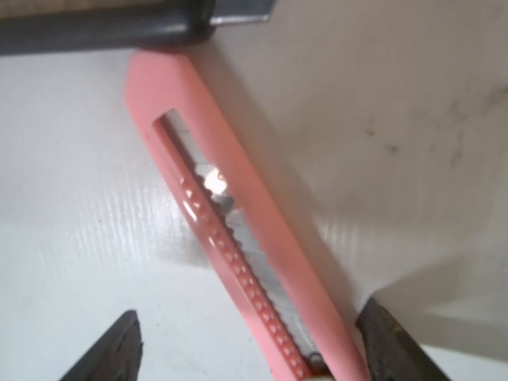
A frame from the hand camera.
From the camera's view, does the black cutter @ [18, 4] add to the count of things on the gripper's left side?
yes
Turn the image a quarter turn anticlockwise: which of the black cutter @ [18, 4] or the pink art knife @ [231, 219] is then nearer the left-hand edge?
the black cutter
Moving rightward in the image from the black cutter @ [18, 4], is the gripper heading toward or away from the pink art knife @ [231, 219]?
toward
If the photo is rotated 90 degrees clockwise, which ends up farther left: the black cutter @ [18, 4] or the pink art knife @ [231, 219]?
the pink art knife
